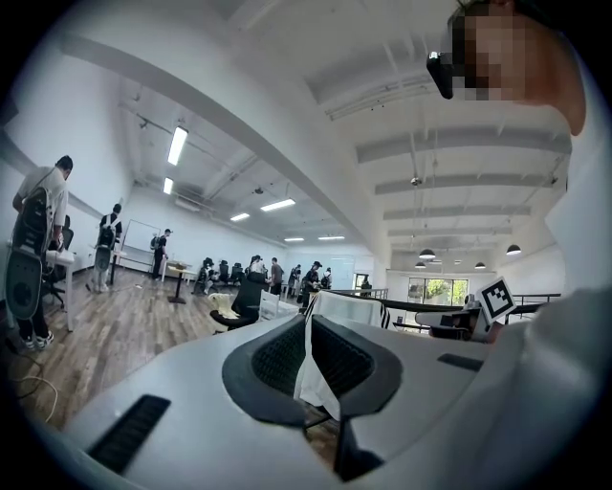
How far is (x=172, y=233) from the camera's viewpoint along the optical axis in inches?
159.64

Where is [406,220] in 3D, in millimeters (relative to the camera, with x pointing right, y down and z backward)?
(3720, -896, -4794)

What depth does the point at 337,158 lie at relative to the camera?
202.4 cm

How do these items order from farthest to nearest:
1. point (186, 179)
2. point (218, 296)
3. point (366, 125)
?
point (186, 179) > point (366, 125) > point (218, 296)

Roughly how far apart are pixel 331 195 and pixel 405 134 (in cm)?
193.2

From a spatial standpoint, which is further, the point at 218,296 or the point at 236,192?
the point at 236,192

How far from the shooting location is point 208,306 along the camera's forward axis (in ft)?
9.405

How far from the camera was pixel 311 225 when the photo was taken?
6604mm

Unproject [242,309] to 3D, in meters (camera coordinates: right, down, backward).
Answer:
(-0.941, 0.941, -1.884)

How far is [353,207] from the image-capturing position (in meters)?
2.541

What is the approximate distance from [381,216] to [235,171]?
4.791 m

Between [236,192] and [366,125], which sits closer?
[366,125]

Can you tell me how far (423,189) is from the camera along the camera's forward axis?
307.8 centimetres

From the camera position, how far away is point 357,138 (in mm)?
2283

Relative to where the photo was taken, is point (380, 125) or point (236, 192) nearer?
point (380, 125)

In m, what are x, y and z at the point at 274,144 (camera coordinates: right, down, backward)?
(-0.284, -0.871, -1.094)

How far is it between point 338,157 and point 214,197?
187.51 inches

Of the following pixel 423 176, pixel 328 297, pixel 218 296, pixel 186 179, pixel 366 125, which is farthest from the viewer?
pixel 186 179

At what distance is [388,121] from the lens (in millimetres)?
1765

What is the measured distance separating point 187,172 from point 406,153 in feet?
18.498

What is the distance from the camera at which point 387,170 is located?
3007mm

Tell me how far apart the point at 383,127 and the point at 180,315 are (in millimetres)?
4860

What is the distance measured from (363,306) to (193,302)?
12.579 feet
